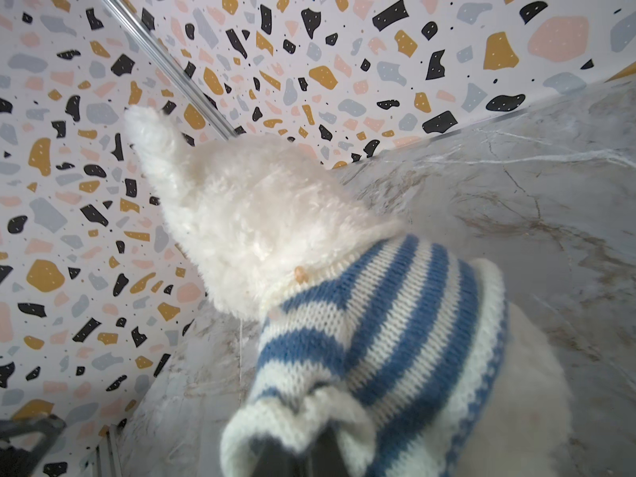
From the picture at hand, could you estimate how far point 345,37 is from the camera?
47.6 centimetres

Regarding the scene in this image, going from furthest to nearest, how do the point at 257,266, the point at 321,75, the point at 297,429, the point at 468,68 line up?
the point at 321,75 → the point at 468,68 → the point at 257,266 → the point at 297,429

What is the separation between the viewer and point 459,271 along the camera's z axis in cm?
10.6

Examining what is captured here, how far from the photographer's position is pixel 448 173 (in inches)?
16.71

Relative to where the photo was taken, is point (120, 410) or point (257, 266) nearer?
point (257, 266)

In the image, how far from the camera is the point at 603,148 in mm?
306

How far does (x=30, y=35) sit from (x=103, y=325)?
602 mm

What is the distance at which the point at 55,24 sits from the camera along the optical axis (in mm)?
541

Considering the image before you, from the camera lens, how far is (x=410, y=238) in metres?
0.114

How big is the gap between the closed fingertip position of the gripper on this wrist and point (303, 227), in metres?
0.063

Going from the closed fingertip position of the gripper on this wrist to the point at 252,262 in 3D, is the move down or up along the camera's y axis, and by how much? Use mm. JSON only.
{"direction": "up", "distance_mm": 38}

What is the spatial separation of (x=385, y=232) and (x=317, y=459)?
77 mm

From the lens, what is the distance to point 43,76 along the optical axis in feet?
1.741

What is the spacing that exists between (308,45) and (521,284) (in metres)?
0.503

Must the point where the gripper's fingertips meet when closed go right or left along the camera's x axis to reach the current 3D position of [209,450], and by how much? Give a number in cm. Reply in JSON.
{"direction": "left", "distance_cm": 14.7}

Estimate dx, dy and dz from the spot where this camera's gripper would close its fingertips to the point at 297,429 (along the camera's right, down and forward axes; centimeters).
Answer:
(0.3, -0.6, -3.0)

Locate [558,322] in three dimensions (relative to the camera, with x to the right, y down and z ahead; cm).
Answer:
(19.7, 6.5, 23.8)

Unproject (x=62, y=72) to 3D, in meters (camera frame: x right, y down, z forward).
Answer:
(-0.567, -0.345, 0.551)

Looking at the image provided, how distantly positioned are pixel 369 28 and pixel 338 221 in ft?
1.517

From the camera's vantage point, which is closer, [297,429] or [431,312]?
[297,429]

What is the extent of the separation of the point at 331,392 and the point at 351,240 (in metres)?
0.056

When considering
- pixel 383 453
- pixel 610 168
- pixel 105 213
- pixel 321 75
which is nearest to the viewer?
pixel 383 453

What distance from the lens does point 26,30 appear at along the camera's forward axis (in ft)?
1.684

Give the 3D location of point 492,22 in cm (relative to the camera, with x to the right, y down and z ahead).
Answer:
(23.8, -27.8, 38.4)

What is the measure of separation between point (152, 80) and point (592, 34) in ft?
2.761

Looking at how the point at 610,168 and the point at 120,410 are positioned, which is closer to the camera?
the point at 610,168

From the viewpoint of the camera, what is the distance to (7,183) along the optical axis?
0.496 metres
